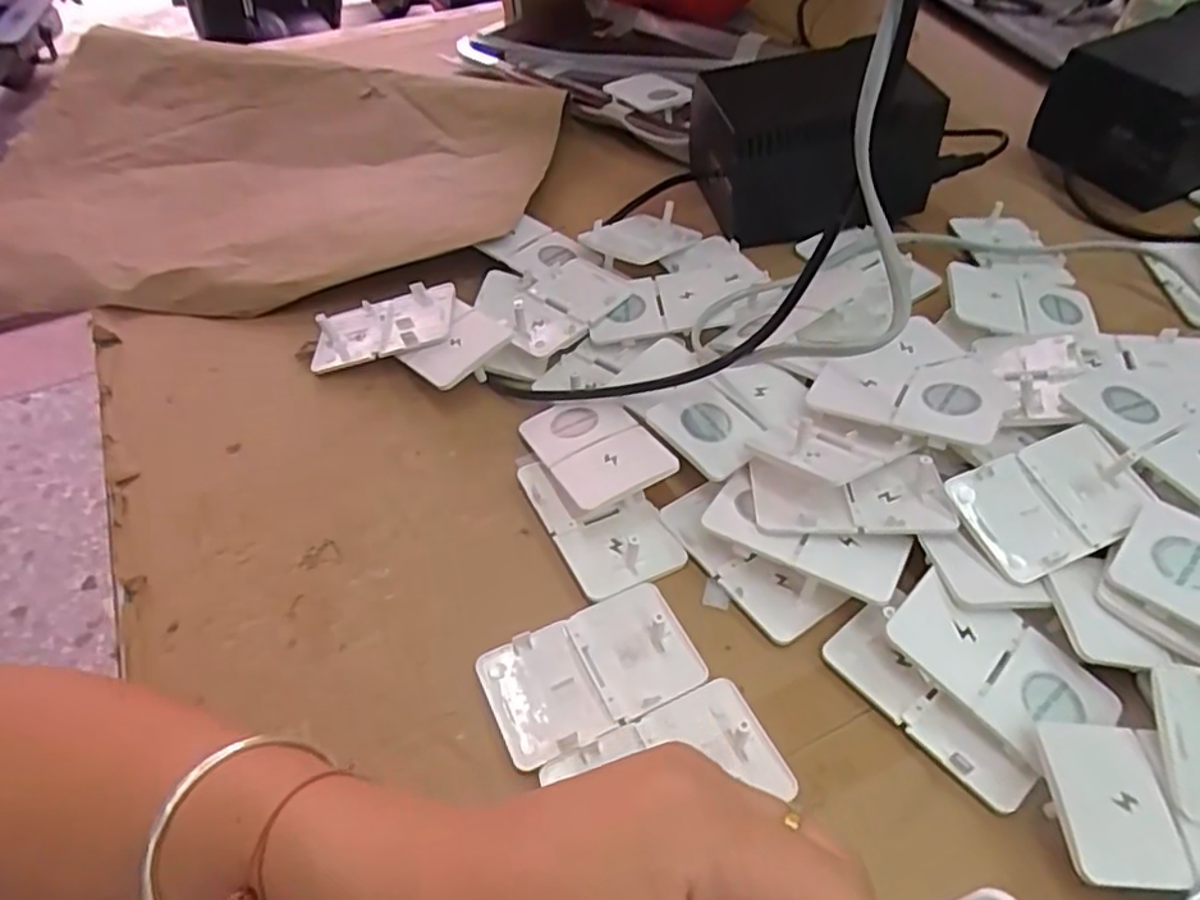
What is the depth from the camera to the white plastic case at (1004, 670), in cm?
29.7
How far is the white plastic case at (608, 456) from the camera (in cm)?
37.5
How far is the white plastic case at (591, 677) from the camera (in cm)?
31.3
